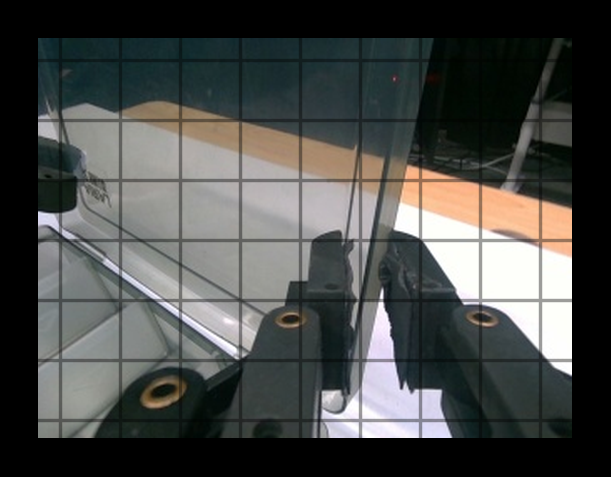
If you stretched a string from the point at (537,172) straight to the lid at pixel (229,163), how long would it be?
74.6 inches.
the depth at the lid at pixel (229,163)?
5.5 inches.
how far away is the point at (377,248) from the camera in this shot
3.7 inches.
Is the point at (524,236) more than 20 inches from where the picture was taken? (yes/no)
No.
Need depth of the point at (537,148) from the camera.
65.9 inches.
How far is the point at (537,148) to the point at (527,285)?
72.1 inches.
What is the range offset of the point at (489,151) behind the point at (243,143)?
64.6 inches.
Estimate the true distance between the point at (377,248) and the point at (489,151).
77.3 inches.
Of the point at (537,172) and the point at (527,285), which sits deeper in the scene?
The point at (537,172).
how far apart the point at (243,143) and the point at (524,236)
9.6 inches.
